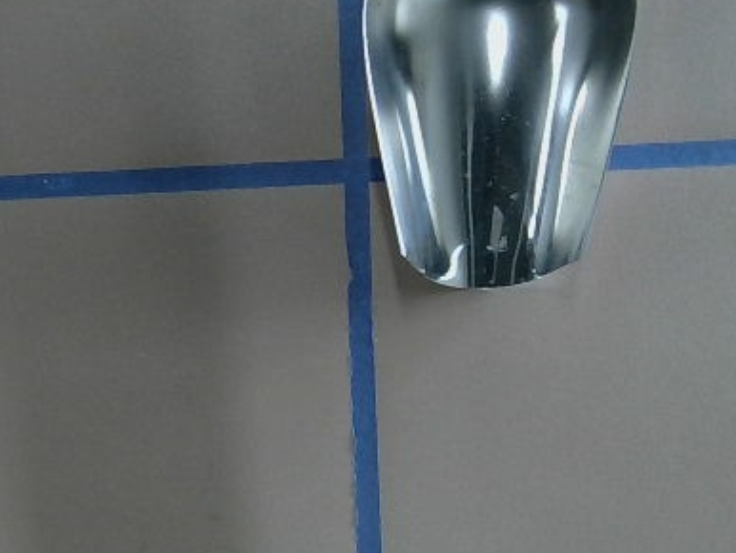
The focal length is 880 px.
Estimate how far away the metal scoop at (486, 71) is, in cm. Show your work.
Actual size ≈ 9.5 cm
Edge pixels: (364, 60), (626, 84)
Size in pixels = √((626 - 364)² + (84 - 60)²) = 263 px
Depth = focal length · actual size / size in pixels = 880 · 9.5 / 263 = 31.8 cm
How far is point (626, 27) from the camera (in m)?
0.314
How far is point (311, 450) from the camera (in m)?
0.358
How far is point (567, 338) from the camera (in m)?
0.352
